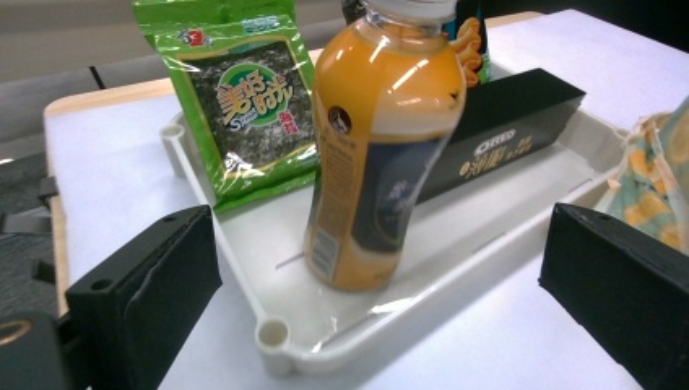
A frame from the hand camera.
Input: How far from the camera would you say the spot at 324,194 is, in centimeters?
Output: 16.7 cm
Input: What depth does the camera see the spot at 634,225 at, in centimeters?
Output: 22.8 cm
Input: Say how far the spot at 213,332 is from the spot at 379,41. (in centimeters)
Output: 16.5 cm
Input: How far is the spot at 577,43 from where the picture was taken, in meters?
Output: 0.521 m
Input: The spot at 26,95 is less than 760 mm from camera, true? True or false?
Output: false
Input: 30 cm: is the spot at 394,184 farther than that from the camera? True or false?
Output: false
